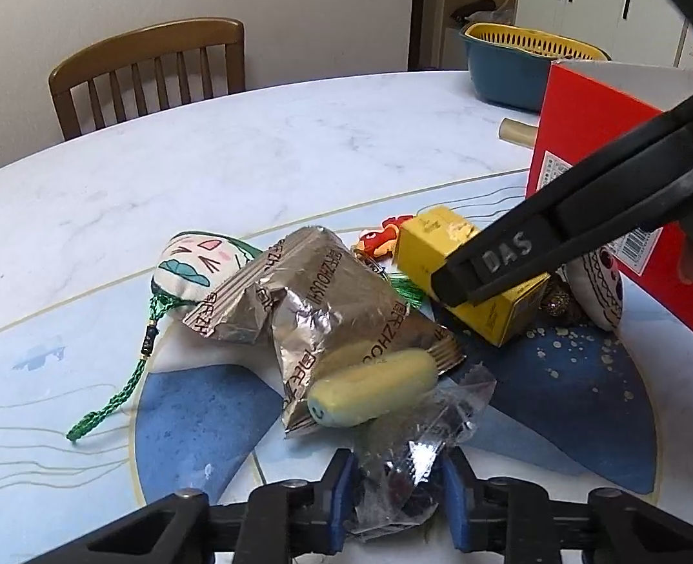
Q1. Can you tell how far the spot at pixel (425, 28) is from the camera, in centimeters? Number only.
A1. 292.6

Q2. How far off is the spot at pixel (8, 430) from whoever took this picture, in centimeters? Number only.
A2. 19.2

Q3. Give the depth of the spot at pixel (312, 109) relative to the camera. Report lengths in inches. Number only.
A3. 18.9

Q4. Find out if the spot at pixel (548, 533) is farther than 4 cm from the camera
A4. Yes

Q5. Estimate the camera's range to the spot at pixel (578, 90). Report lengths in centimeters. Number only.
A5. 26.0

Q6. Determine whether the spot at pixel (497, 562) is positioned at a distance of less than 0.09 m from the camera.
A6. No

